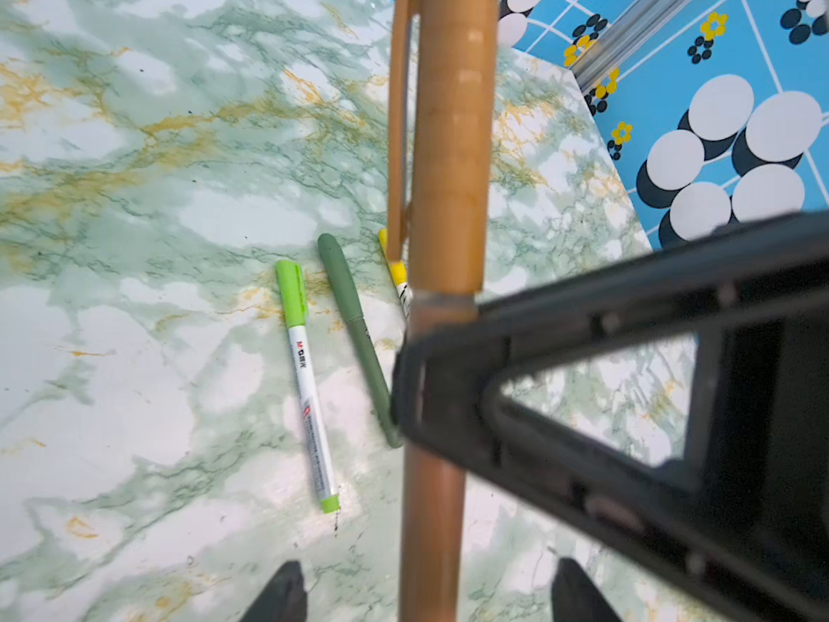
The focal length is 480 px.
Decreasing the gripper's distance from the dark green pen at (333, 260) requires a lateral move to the left.
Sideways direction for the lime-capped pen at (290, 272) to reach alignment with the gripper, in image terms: right.
